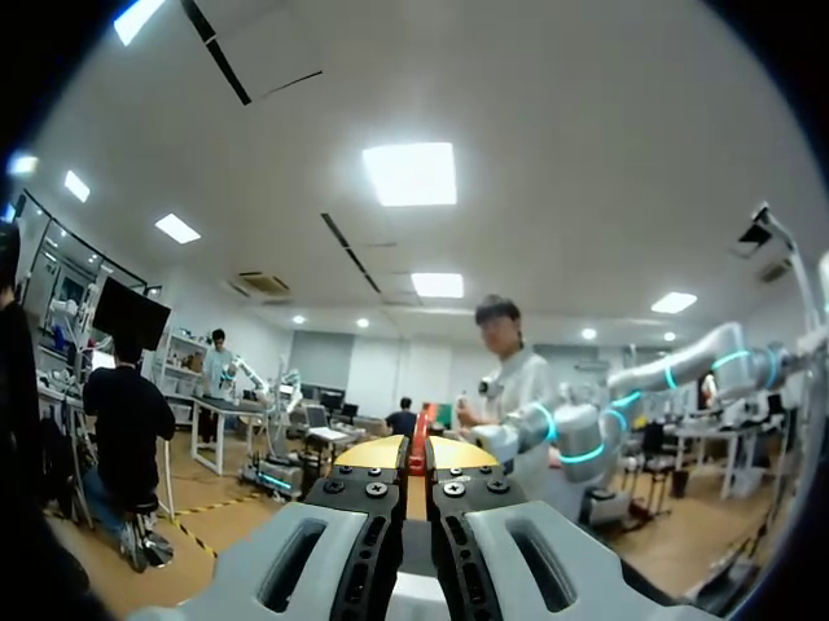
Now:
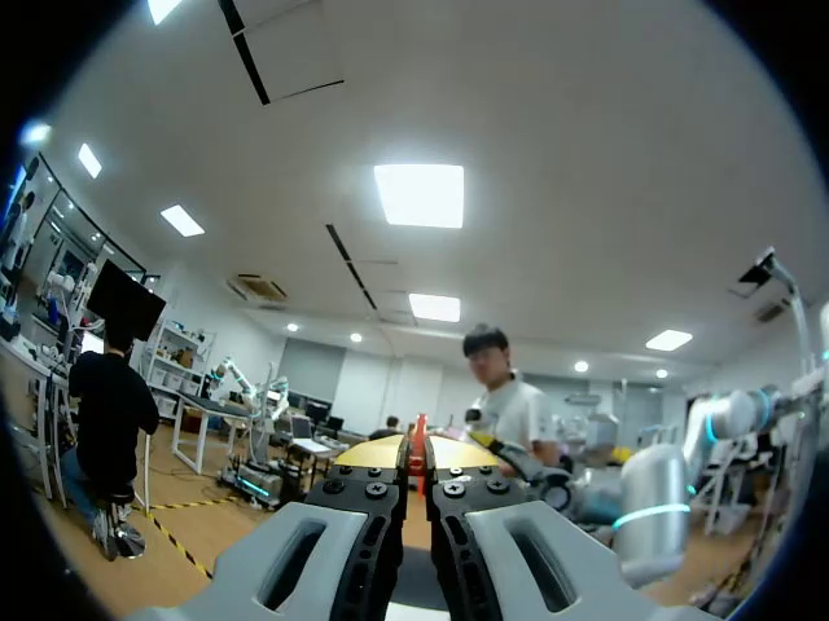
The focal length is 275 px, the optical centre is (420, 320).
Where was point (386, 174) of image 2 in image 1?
[375, 157]
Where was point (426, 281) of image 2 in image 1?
[427, 260]
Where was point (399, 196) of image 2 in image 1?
[390, 178]
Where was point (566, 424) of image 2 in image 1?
[577, 392]
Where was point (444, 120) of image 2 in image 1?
[427, 100]
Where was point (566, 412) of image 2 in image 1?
[577, 379]
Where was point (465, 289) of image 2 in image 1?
[466, 266]
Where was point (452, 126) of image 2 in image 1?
[436, 104]
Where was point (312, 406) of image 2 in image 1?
[326, 395]
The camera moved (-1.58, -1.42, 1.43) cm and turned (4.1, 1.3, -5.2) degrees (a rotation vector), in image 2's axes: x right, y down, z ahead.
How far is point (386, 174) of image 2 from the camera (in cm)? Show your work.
In image 1: (375, 157)
Lens distortion: too large to triangulate
Estimated depth ≈ 161.0 cm
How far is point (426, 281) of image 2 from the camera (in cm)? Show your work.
In image 1: (427, 260)
Lens distortion: small
With the camera's turn undone = (427, 260) rotated by (-4.1, -1.3, 5.2) degrees = (425, 281)
Disparity in x = 425 − 426 = -1 px, too small to triangulate
Estimated depth ≈ 292.5 cm
